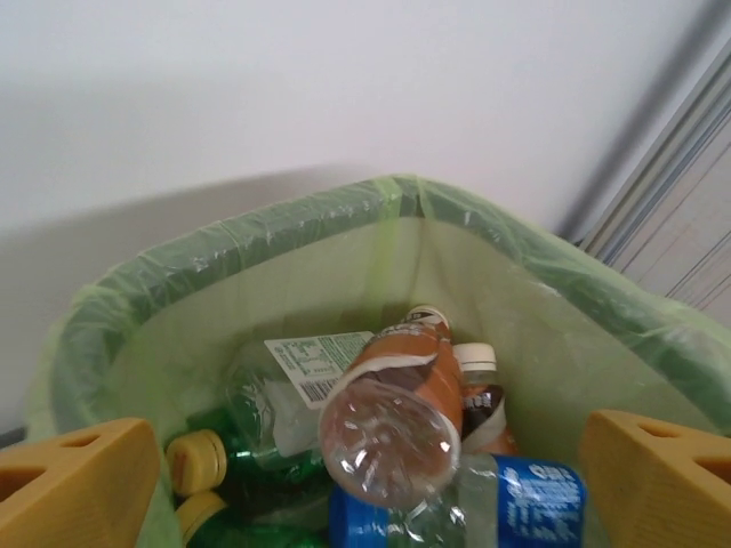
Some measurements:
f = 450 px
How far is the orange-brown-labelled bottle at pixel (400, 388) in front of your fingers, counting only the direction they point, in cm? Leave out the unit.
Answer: 6.6
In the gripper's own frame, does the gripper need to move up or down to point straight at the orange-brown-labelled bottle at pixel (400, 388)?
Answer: down
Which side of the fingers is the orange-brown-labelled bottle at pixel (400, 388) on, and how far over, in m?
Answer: right 0.014
